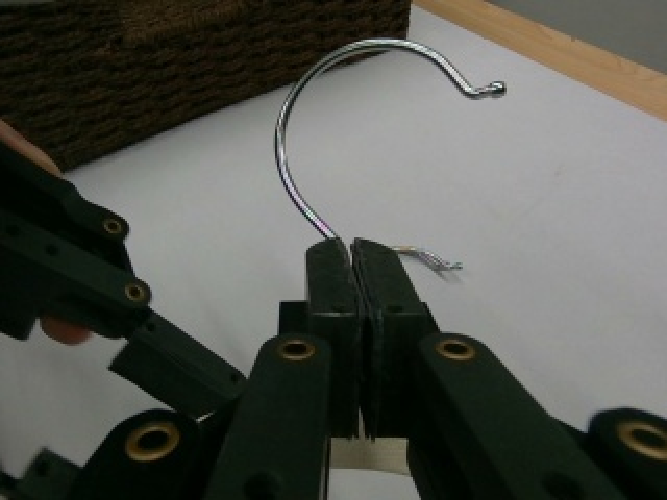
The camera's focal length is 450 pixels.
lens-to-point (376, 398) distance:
7.9 cm
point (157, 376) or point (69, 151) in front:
point (157, 376)
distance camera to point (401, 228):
25.7 cm
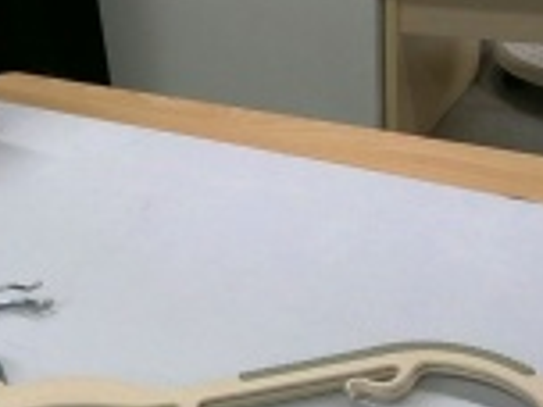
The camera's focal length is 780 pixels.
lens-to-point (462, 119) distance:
194.3 cm
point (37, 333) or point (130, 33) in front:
point (37, 333)
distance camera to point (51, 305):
40.7 cm
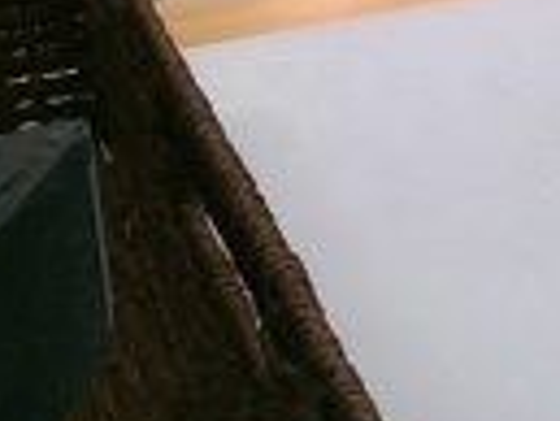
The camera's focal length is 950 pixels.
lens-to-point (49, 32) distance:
39.6 cm
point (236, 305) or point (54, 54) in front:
point (236, 305)
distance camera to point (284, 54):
49.4 cm
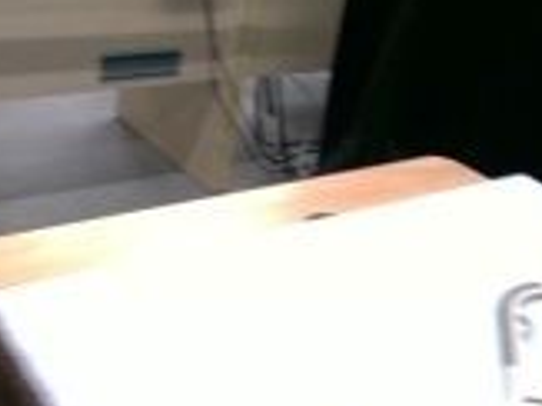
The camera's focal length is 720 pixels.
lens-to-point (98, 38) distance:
157.8 cm
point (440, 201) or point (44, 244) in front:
point (44, 244)
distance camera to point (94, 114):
231.5 cm
